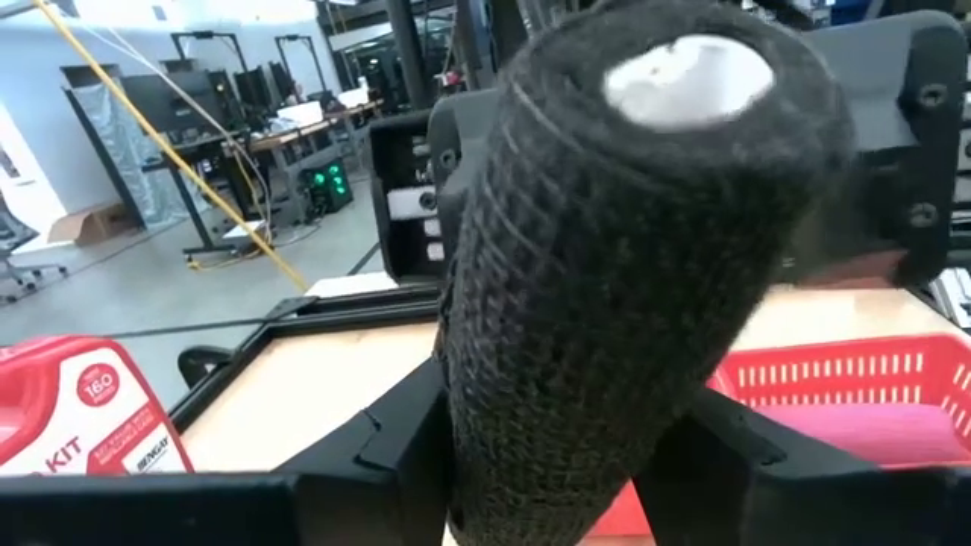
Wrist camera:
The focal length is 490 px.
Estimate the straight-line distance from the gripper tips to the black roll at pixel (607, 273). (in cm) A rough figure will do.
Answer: The fingertips are 6 centimeters from the black roll at pixel (607, 273).
